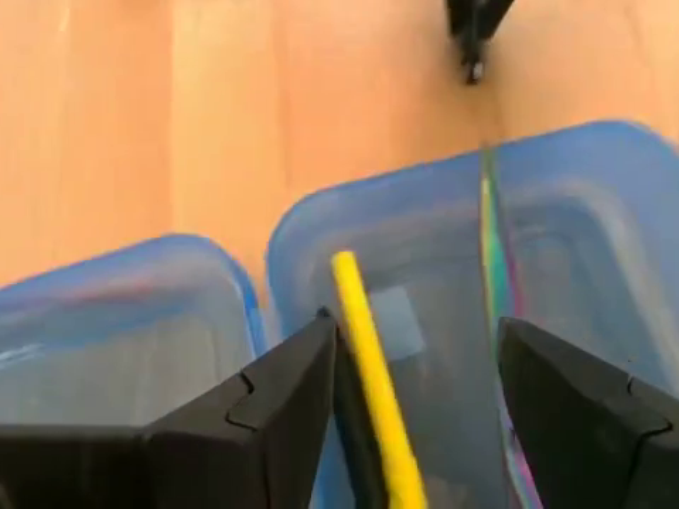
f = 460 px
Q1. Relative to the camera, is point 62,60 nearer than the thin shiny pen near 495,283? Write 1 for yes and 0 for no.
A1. 0

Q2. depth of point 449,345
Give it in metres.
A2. 0.162 m

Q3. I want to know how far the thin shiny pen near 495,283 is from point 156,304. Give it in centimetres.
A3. 12.6 cm

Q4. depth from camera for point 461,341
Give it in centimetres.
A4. 16.1 cm

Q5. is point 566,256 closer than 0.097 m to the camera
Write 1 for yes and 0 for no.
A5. 0

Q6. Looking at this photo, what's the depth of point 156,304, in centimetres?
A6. 17.4 cm

